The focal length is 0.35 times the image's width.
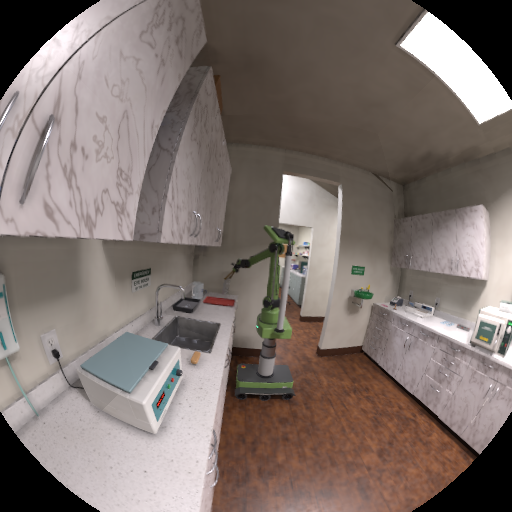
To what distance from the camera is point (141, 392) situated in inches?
12.92

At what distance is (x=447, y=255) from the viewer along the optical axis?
1.24 m

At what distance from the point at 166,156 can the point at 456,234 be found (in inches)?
105.40

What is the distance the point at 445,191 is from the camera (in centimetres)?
139.9

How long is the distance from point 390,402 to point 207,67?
331.7 cm

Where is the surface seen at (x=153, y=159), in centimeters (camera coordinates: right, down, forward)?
(-43.4, -40.8, 60.2)

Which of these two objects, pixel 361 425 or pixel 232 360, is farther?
pixel 232 360

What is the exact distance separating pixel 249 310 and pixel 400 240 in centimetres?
248.3

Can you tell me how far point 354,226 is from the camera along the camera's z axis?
7.578 feet

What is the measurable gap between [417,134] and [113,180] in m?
2.50

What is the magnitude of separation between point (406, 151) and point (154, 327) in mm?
3202

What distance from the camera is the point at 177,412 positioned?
1.421 feet

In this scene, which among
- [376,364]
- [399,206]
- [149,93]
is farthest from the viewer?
[399,206]

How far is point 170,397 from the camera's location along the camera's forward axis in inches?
18.40

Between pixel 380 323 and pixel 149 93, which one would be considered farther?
pixel 380 323

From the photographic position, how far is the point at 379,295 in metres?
2.38

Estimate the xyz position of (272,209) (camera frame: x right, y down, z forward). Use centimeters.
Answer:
(21.1, -59.4, 224.9)

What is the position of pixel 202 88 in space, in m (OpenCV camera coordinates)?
(-0.275, -0.861, 0.613)

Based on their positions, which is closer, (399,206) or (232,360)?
(232,360)

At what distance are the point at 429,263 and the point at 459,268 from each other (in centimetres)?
48.6

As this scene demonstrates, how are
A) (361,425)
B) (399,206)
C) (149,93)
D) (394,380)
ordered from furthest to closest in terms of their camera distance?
(399,206) → (394,380) → (361,425) → (149,93)

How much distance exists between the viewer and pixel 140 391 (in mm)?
330

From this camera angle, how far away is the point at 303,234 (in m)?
7.14
